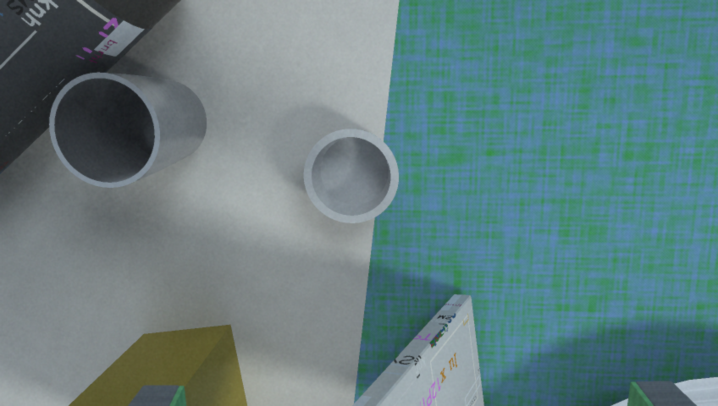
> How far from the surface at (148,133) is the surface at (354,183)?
about 77 millimeters
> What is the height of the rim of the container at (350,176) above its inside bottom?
about 12 millimeters
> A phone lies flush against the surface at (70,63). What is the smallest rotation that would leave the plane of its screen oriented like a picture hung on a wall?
about 27 degrees
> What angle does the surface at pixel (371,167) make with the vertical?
about 90 degrees
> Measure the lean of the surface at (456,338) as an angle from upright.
about 24 degrees
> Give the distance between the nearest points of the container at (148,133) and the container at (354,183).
about 40 millimeters
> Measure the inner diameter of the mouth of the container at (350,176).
about 27 millimeters
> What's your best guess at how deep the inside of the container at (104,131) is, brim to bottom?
about 42 millimeters
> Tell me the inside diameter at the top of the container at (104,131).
about 30 millimeters
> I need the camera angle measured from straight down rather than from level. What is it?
about 13 degrees
